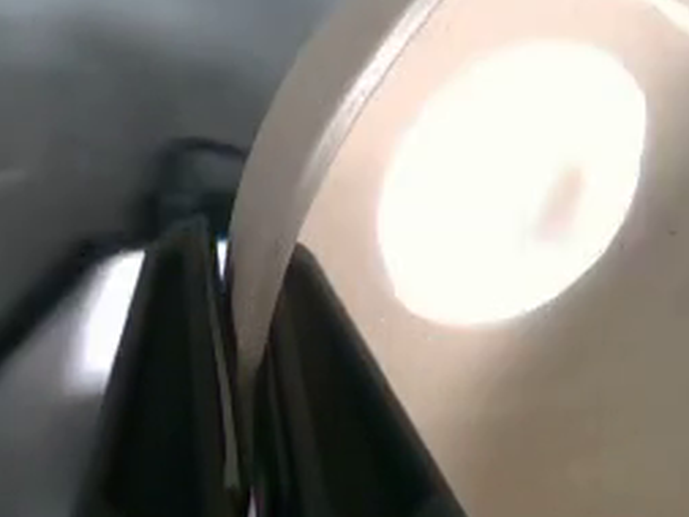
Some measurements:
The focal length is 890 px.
From the viewpoint of this photo, the point at (x=186, y=6) is 68 centimeters away.
From the viewpoint of this photo, the point at (x=102, y=126) is 67 centimeters away.
From the viewpoint of this photo, the point at (x=25, y=450) is 46 centimeters away.
